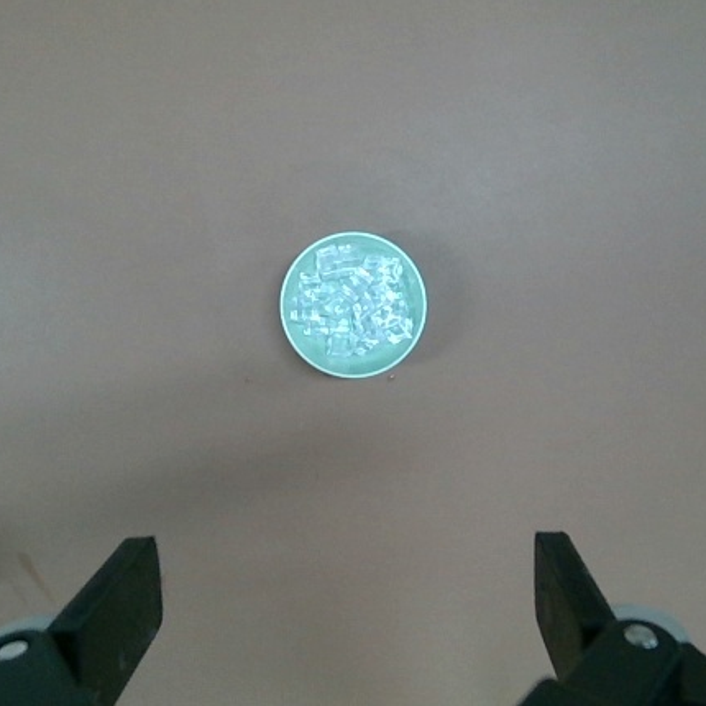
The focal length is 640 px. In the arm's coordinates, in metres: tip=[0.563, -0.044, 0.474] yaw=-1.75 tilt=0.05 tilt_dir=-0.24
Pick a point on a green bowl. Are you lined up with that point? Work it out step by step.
Green bowl: pixel (376, 362)
Where the gripper would land: (372, 345)
Gap right in the picture ≈ 0.004 m
Gap up in the picture ≈ -0.016 m
Picture right, in the arm's axes = (cos(yaw), sin(yaw)) = (cos(-1.75), sin(-1.75)) = (-0.178, -0.984)
Picture up, in the arm's axes = (-sin(yaw), cos(yaw)) = (0.984, -0.178)
Move = gap right × picture right + gap up × picture up = 0.004 × (-0.178, -0.984) + (-0.016) × (0.984, -0.178) = (-0.016, -0.001) m
New position = tip + move = (0.563, -0.044) + (-0.016, -0.001) = (0.547, -0.045) m
Length of the move = √((-0.016)² + (-0.001)²) = 0.016 m
Lined up (within 0.02 m)? 0.016 < 0.02, so yes
